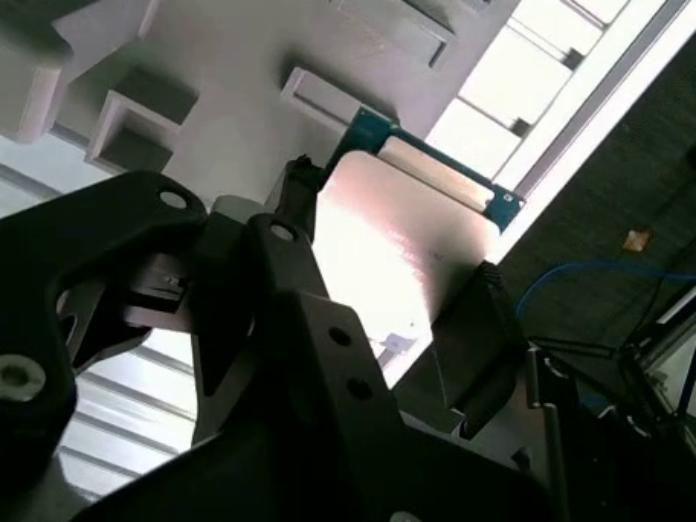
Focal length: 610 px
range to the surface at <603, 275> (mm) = 1341
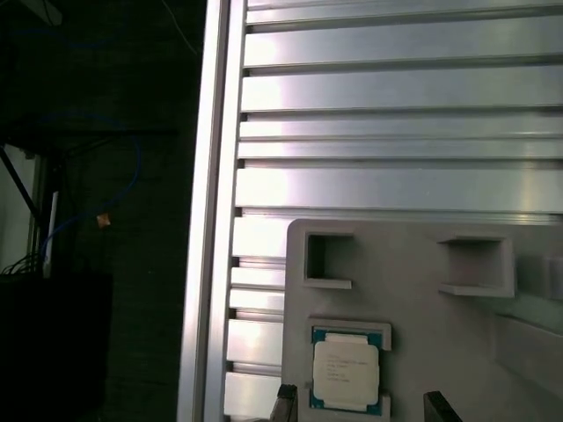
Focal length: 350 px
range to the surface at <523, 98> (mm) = 260
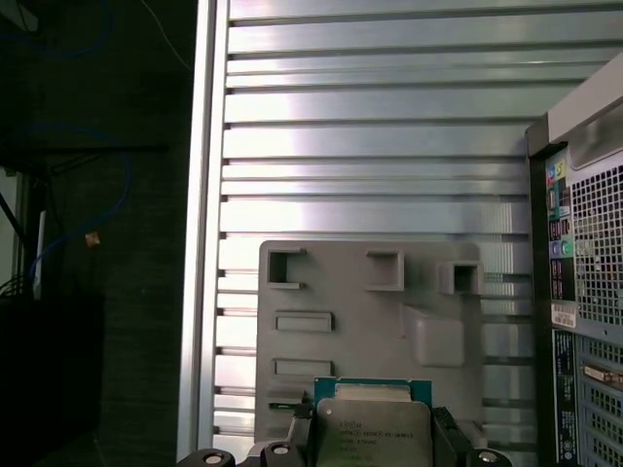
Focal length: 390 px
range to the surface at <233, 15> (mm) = 424
